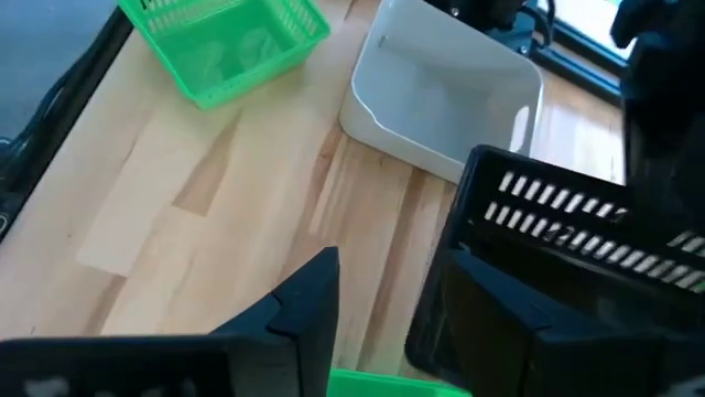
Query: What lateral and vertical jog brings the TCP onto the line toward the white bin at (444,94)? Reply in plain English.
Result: Correction is 9.7 centimetres right and 2.2 centimetres up.
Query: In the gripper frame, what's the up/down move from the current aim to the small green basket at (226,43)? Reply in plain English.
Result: Looks like 7.8 centimetres up.
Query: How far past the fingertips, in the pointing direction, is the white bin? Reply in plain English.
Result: Looks like 37.0 centimetres.
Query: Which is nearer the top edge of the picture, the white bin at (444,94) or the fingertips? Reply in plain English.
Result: The white bin at (444,94) is nearer the top of the picture than the fingertips.
